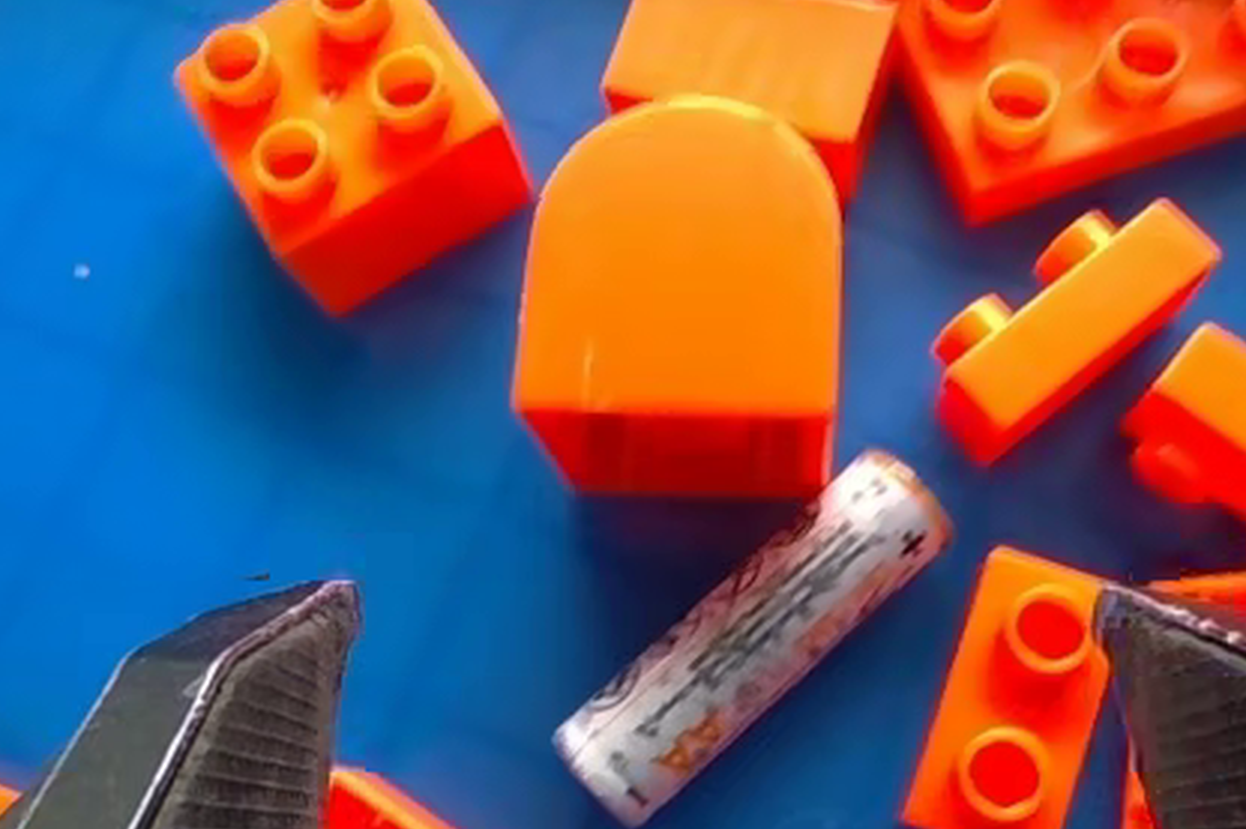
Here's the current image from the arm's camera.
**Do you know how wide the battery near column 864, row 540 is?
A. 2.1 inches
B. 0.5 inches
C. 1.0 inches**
B. 0.5 inches

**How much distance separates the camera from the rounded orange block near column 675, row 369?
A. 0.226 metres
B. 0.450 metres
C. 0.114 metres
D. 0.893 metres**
C. 0.114 metres

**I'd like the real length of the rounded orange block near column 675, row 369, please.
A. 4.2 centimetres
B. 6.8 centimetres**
A. 4.2 centimetres

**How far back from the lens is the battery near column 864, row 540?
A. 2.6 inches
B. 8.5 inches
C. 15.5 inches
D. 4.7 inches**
D. 4.7 inches

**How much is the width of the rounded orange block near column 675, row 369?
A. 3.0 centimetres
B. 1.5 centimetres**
A. 3.0 centimetres

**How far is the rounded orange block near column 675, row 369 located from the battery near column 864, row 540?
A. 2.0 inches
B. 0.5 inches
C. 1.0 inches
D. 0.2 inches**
C. 1.0 inches

